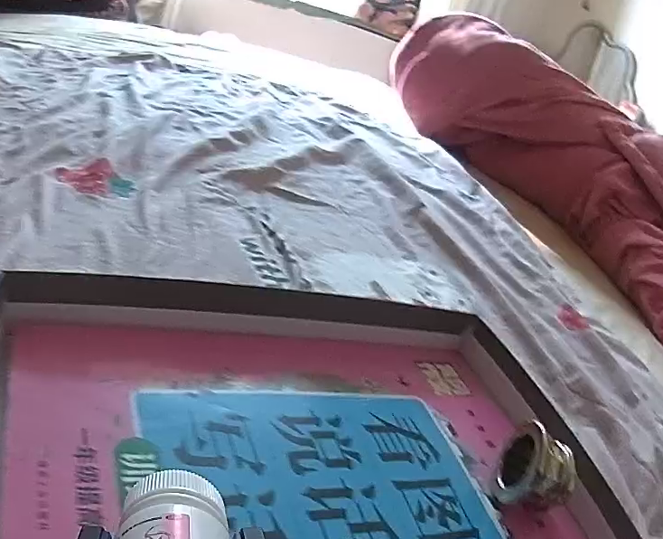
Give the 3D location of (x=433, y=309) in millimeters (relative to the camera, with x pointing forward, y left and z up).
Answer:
(364, -67, -24)

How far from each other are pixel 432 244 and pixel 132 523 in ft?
1.652

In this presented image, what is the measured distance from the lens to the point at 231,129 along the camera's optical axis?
64.1 cm

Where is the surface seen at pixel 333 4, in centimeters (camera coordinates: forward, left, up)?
(288.8, -10.1, 147.8)

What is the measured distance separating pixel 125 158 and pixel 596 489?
0.460m

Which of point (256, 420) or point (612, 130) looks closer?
point (256, 420)

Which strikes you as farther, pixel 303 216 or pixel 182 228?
pixel 303 216

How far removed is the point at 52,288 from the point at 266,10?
283.1 centimetres

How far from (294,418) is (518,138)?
0.937m

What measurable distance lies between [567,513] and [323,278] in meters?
0.243

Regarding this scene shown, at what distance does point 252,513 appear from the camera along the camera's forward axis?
20.4 centimetres

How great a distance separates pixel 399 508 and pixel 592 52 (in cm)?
396.4

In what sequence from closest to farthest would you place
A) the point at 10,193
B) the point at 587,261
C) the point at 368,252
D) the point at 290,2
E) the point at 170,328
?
the point at 170,328 → the point at 10,193 → the point at 368,252 → the point at 587,261 → the point at 290,2

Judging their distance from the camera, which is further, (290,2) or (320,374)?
(290,2)

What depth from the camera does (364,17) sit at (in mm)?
2894

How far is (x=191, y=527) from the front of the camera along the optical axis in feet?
0.319

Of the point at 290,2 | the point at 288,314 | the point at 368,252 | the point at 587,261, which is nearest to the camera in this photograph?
the point at 288,314

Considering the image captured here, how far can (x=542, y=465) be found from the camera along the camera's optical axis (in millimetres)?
246

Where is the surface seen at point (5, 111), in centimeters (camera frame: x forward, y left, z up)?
(51.5, 33.2, 18.9)

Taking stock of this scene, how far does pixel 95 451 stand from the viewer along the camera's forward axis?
0.202 meters

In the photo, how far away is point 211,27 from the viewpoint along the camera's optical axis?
266.8 cm

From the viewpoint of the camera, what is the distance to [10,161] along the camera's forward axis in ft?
1.376

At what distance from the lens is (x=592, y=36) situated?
328.1cm
